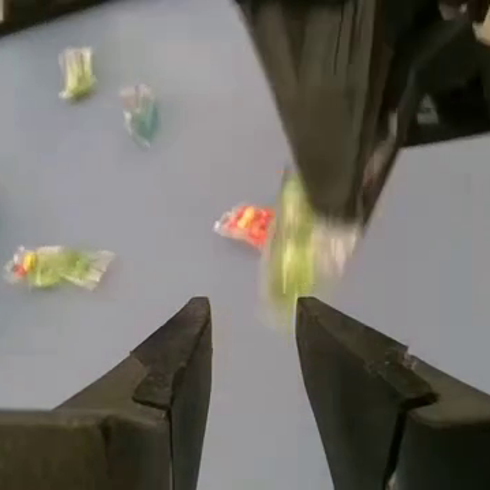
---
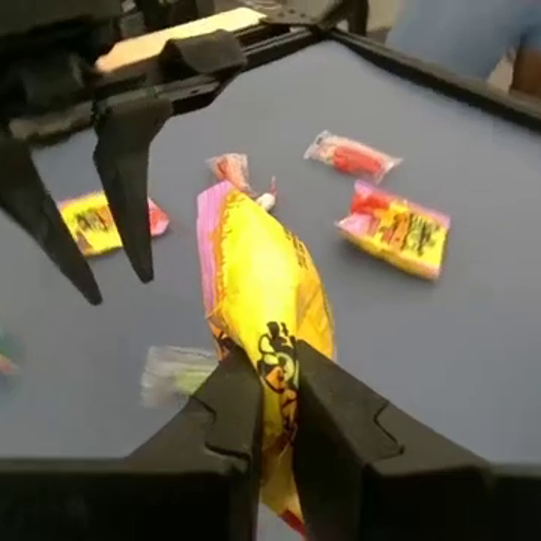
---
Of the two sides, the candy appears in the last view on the right.
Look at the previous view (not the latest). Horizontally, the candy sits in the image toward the left.
